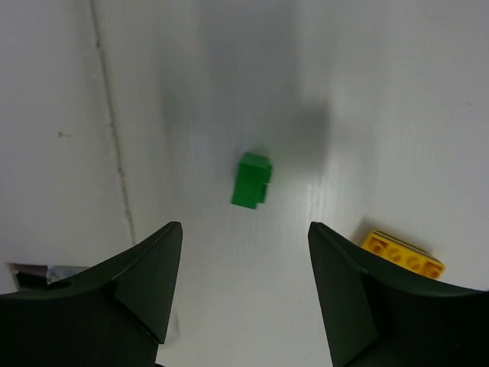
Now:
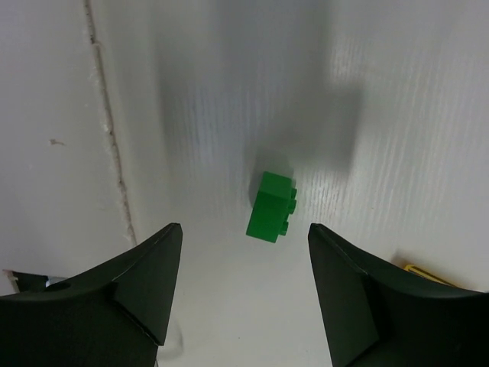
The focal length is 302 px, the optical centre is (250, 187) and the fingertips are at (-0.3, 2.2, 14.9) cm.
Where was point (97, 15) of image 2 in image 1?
[102, 24]
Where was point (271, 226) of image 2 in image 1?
[252, 195]
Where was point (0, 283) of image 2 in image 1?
[1, 277]
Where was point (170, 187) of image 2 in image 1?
[164, 171]
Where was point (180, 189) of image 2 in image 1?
[174, 173]
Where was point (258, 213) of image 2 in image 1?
[241, 184]
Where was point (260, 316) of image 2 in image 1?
[249, 291]
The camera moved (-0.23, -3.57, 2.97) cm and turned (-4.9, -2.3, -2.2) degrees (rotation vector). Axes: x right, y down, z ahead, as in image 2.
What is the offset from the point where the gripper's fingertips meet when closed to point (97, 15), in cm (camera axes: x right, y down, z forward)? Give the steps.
Same point in image 1: (102, 24)
Lens distortion: small
With the camera's turn undone = (102, 24) rotated by (4.9, 2.3, 2.2) degrees = (117, -13)
Parallax in y = -13 − 15 = -28 px
Pixels from centre = -13 − 187 = -200 px
Depth = (focal length × move down − pixels from centre × move ahead) ÷ parallax = (302 × (-3.57) − (-200) × 2.97) ÷ (-28) = (-1078.14 − (-594)) ÷ (-28) = -484.14 ÷ (-28) = 17.3 cm
Right of the camera = (x − centre x) × depth ÷ focal length = (97 − 250) × 17.3 ÷ 302 = -8.8 cm
Down from the camera = (y − centre y) × depth ÷ focal length = (15 − 187) × 17.3 ÷ 302 = -9.9 cm
From the fingertips = (right, down, depth) − fingertips = (-8.8, -9.9, 17.3) − (-0.3, 2.2, 14.9) = (-8.5, -12.1, 2.4) cm
Between the fingers? no
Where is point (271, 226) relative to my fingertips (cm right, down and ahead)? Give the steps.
Same point in image 1: (252, 195)
Lens distortion: small
With the camera's turn undone = (252, 195) rotated by (4.9, 2.3, 2.2) degrees = (264, 169)
Parallax in y = 169 − 226 = -57 px
Pixels from centre = 169 − 187 = -18 px
Depth = (focal length × move down − pixels from centre × move ahead) ÷ parallax = (302 × (-3.57) − (-18) × 2.97) ÷ (-57) = (-1078.14 − (-53.46)) ÷ (-57) = -1024.68 ÷ (-57) = 18.0 cm
Right of the camera = (x − centre x) × depth ÷ focal length = (271 − 250) × 18.0 ÷ 302 = 1.3 cm
Down from the camera = (y − centre y) × depth ÷ focal length = (226 − 187) × 18.0 ÷ 302 = 2.3 cm
From the fingertips = (right, down, depth) − fingertips = (1.3, 2.3, 18.0) − (-0.3, 2.2, 14.9) = (1.6, 0.1, 3.1) cm
Between the fingers? no
